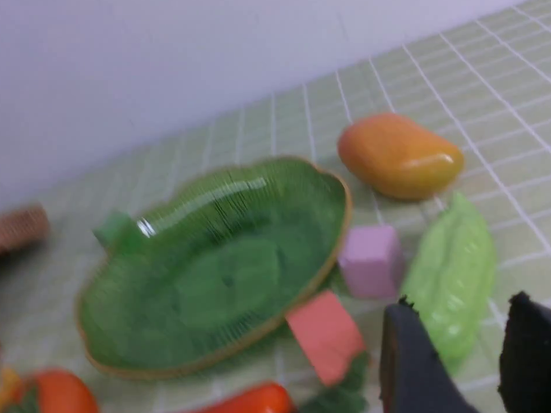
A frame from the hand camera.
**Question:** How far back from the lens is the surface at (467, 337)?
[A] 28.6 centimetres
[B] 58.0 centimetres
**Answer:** [A] 28.6 centimetres

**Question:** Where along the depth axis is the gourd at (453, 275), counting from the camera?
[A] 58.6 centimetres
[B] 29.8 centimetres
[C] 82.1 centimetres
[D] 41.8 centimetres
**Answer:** [B] 29.8 centimetres

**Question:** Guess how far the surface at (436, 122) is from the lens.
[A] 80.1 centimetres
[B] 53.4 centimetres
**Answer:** [B] 53.4 centimetres

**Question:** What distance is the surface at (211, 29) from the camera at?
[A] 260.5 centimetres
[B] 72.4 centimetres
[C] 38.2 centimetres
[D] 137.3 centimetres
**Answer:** [B] 72.4 centimetres

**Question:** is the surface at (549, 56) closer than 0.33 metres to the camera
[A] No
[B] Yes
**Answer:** [A] No

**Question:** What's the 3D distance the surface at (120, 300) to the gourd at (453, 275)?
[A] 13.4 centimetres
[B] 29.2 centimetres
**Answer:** [B] 29.2 centimetres

